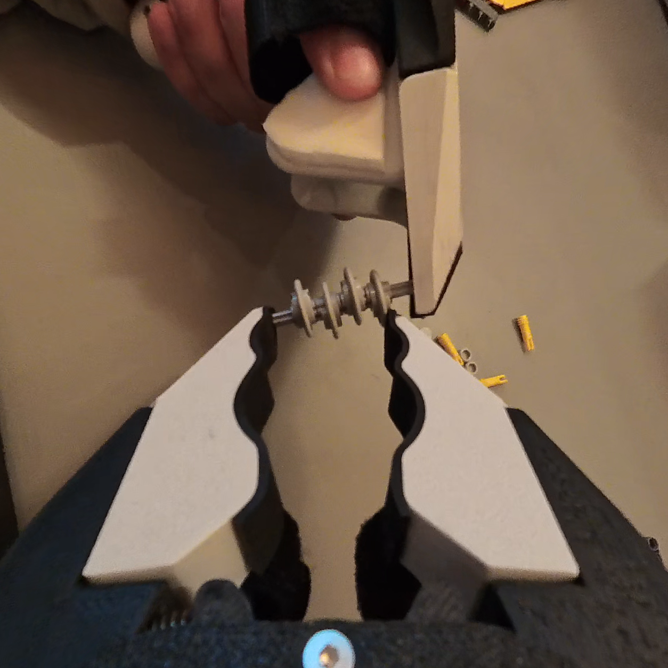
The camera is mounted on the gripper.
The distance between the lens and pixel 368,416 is 8.3 inches.
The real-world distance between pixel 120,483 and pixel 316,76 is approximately 4.9 inches.
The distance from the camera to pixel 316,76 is 5.3 inches.
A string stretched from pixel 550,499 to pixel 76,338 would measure 7.1 inches.
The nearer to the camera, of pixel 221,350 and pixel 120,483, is pixel 120,483.
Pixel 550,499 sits 2.8 inches from the camera.
